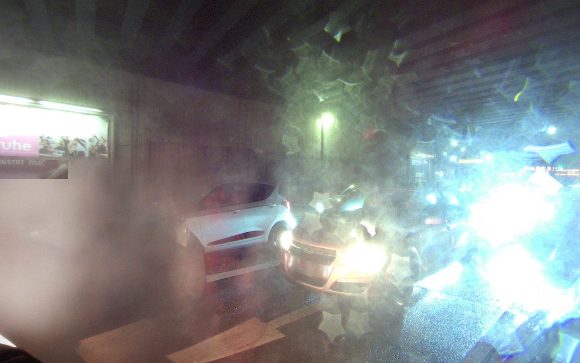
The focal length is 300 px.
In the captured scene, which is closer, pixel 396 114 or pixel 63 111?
pixel 63 111

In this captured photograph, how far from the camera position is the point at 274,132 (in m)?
14.3

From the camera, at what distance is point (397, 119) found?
19.6 metres

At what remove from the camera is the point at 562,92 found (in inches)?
523

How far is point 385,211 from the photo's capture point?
5348mm

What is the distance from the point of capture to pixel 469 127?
74.3 ft

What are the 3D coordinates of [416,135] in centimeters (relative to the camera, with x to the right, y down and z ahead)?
(1109, -345, 2552)

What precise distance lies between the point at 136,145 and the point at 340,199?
26.6 feet

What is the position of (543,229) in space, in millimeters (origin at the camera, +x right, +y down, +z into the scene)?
(7764, 1488, 9027)

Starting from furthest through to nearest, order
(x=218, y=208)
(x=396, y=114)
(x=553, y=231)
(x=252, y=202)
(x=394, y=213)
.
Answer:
(x=396, y=114) > (x=553, y=231) > (x=252, y=202) > (x=218, y=208) > (x=394, y=213)

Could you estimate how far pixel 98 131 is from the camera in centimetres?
941

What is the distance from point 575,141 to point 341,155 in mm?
67618

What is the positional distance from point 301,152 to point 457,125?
13384 mm

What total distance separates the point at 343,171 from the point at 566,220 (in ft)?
32.6

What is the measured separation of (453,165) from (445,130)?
5.99m

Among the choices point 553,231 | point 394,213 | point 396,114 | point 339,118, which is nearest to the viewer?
point 394,213

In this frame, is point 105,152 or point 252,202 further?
point 105,152

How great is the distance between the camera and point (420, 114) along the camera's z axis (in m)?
18.2

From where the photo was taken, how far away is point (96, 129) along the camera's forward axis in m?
9.36

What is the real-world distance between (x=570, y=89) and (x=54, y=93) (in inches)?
751

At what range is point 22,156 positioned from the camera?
323 inches

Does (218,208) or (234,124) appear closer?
(218,208)

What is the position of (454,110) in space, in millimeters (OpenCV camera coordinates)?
(9670, -3708, 17246)
